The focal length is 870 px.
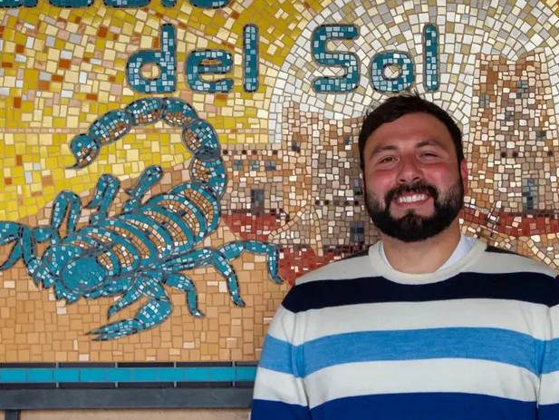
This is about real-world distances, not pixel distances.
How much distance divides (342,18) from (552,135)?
624 millimetres

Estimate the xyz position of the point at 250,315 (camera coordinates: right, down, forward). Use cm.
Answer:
(-7, 27, 225)

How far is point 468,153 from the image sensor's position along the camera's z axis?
2219 mm

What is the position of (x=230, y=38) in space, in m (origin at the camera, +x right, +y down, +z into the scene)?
(-0.13, -0.45, 2.28)

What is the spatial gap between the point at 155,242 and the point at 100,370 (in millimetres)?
359

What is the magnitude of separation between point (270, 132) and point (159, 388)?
720 millimetres

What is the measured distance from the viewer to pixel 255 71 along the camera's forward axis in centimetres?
227

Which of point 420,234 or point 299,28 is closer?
point 420,234

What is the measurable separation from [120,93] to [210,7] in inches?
12.8

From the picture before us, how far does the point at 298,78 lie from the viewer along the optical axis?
2263 mm

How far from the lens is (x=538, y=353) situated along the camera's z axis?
1718 mm

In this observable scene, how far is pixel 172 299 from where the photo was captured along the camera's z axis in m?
2.27

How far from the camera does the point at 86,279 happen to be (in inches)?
89.8

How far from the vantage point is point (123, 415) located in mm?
2294

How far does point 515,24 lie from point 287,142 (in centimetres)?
67

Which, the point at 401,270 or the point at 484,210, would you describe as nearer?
the point at 401,270

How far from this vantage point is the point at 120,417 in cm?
229

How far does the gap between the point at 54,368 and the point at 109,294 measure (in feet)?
0.77

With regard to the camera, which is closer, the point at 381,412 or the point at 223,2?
the point at 381,412

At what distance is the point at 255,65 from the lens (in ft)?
7.44

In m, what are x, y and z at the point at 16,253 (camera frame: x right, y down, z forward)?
(-0.68, 0.11, 2.29)
